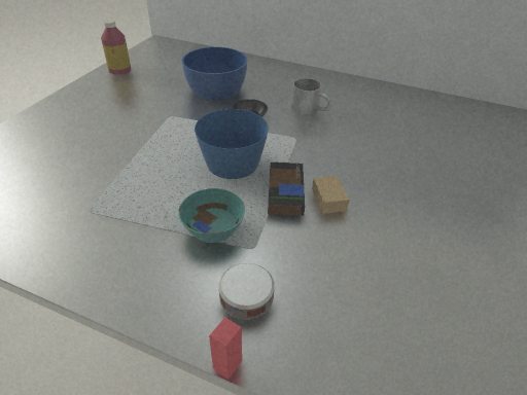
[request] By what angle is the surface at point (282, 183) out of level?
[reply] ~0°
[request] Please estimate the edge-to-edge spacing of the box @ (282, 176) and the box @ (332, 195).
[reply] ~19 mm
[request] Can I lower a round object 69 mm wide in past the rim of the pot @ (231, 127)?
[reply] yep
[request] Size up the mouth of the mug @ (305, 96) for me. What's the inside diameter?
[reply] ~68 mm
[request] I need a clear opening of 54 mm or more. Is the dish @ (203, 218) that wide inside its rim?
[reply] yep
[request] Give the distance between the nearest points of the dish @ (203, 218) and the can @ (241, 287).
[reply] ~63 mm
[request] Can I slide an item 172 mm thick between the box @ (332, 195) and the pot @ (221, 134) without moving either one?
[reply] nope
